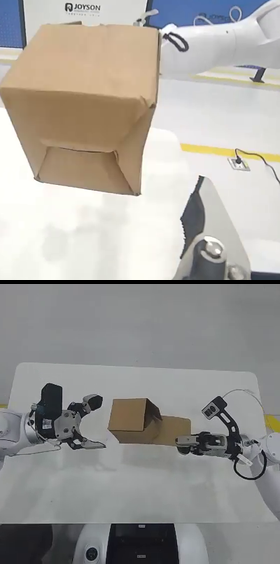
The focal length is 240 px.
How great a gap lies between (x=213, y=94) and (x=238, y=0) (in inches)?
40.55

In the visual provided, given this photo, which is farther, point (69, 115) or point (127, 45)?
point (127, 45)

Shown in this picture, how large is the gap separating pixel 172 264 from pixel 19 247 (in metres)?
0.26

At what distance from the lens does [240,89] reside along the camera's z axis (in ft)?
10.12

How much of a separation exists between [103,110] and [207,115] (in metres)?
2.37

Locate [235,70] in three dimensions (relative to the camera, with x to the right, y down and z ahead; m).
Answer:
(1.172, -0.859, 3.479)

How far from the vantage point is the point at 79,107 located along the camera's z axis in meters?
0.12

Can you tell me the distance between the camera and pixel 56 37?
5.96 inches

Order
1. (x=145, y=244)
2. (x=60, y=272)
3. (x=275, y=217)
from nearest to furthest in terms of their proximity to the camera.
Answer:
(x=60, y=272)
(x=145, y=244)
(x=275, y=217)

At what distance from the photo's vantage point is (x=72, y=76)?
4.99 inches

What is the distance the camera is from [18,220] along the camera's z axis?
0.39 metres

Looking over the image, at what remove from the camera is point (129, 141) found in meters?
0.14

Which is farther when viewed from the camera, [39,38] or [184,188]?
[184,188]

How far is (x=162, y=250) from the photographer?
0.42m

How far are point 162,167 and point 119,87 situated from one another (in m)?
0.51

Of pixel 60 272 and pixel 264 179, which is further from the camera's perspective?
pixel 264 179

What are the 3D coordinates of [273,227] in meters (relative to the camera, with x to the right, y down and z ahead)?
(0.704, 0.464, 1.400)

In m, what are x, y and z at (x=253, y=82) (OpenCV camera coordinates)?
(1.348, -0.681, 3.380)

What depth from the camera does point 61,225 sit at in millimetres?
406

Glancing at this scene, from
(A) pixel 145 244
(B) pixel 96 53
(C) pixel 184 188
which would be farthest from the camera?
(C) pixel 184 188

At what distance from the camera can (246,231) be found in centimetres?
133.7

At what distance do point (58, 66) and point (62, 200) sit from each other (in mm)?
377

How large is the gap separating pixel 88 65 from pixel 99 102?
2.7 cm
